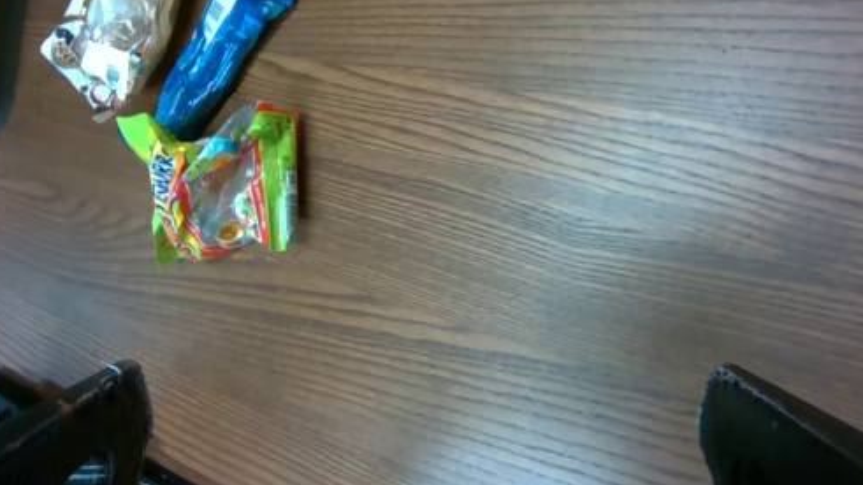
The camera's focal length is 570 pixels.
Question: Relative to the gripper, is the blue packet seen at <248, 0> on the left? Yes or no?
Answer: Yes.

Question: After going 0.2 metres forward, am I still short of the blue packet seen at <248, 0>? Yes or no?
Answer: Yes.

